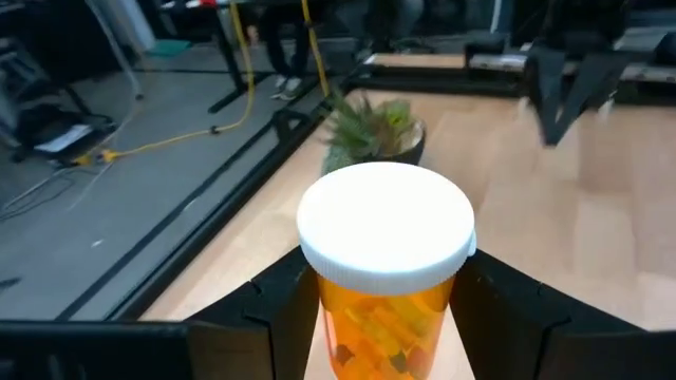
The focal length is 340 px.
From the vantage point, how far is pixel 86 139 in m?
2.473

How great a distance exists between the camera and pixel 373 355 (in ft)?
0.296

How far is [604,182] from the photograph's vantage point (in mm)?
382

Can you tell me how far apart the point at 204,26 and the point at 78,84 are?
4.589ft

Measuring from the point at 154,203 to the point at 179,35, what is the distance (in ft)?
9.551

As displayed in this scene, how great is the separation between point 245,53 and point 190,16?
128.2 centimetres

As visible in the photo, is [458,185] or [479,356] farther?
[458,185]

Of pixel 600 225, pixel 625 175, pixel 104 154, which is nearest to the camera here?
pixel 600 225

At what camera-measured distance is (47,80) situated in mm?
2735

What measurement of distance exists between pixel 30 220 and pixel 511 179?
251.3 centimetres

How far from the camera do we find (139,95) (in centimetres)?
315.6

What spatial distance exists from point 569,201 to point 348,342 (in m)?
0.374

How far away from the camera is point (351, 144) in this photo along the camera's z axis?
39.0 cm

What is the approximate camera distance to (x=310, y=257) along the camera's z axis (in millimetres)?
81

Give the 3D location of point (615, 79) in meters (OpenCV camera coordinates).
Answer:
(0.228, -0.095, 0.282)

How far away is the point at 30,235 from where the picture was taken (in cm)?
182.8

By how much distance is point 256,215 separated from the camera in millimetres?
439

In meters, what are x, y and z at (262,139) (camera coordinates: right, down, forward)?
(-0.502, -0.343, 2.181)

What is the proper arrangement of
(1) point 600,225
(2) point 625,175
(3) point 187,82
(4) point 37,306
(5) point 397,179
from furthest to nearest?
1. (3) point 187,82
2. (4) point 37,306
3. (2) point 625,175
4. (1) point 600,225
5. (5) point 397,179

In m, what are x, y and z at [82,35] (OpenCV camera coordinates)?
(-2.305, -1.414, 3.020)

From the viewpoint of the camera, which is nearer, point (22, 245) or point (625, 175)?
point (625, 175)

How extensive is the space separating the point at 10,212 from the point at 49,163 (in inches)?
20.74

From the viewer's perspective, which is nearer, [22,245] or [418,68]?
[418,68]
